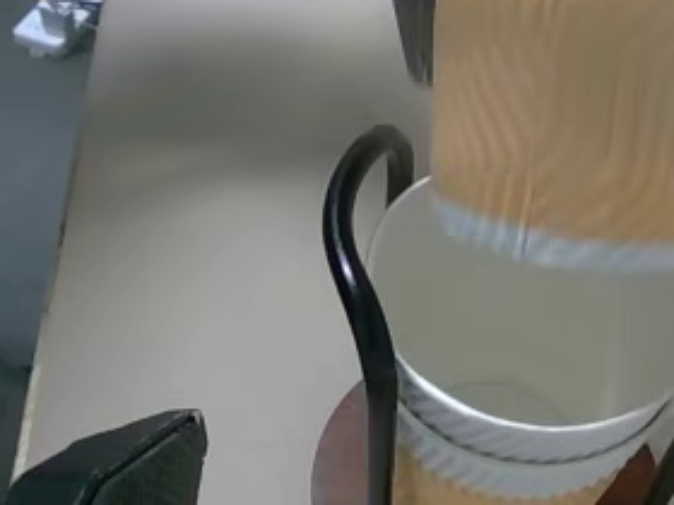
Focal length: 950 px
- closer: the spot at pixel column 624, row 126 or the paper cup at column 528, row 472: spot at pixel column 624, row 126
